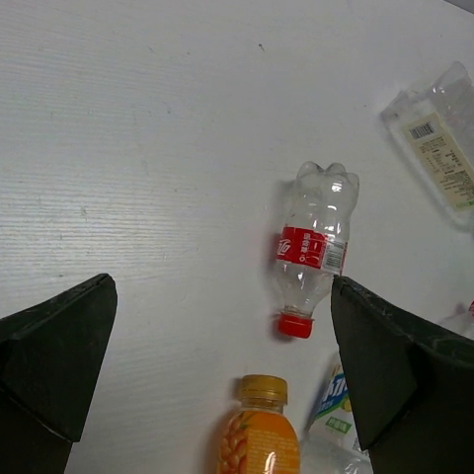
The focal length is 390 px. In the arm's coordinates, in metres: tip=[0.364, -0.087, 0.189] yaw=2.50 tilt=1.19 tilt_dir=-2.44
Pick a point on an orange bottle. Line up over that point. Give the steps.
Orange bottle: at (259, 441)
Where the gripper would land: (120, 310)
Error right in the picture: about 0.094 m
Error up in the picture: about -0.093 m
Picture right, in the arm's axes = (cos(yaw), sin(yaw)) = (cos(2.50), sin(2.50)) = (-0.801, 0.598)
Picture up, in the arm's axes = (-sin(yaw), cos(yaw)) = (-0.598, -0.801)
Move = error right * picture right + error up * picture up = 0.094 * (-0.801, 0.598) + (-0.093) * (-0.598, -0.801) = (-0.020, 0.131) m
New position = tip + move = (0.364, -0.087) + (-0.020, 0.131) = (0.344, 0.044) m
Distance to move = sqrt((-0.020)^2 + 0.131^2) = 0.133 m
Already lined up (within 0.02 m)? 0.133 >= 0.02, so no
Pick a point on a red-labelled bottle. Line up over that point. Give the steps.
Red-labelled bottle: at (314, 239)
Where the gripper would land: (120, 310)
Error right in the picture: about 0.147 m
Error up in the picture: about 0.062 m
Picture right, in the arm's axes = (cos(yaw), sin(yaw)) = (cos(2.50), sin(2.50)) = (-0.801, 0.598)
Picture up, in the arm's axes = (-sin(yaw), cos(yaw)) = (-0.598, -0.801)
Move = error right * picture right + error up * picture up = 0.147 * (-0.801, 0.598) + 0.062 * (-0.598, -0.801) = (-0.155, 0.038) m
New position = tip + move = (0.364, -0.087) + (-0.155, 0.038) = (0.209, -0.049) m
Distance to move = sqrt((-0.155)^2 + 0.038^2) = 0.160 m
Already lined up (within 0.02 m)? 0.160 >= 0.02, so no
